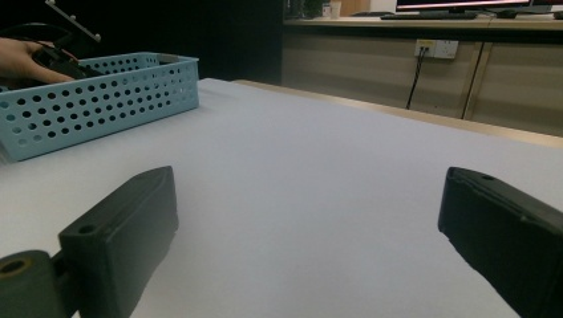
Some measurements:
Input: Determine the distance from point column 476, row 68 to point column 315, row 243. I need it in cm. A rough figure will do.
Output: 137 cm
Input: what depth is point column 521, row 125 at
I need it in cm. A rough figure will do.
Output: 123 cm
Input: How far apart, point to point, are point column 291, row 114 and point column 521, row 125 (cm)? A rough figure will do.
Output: 127 cm
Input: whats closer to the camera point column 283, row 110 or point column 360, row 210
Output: point column 360, row 210
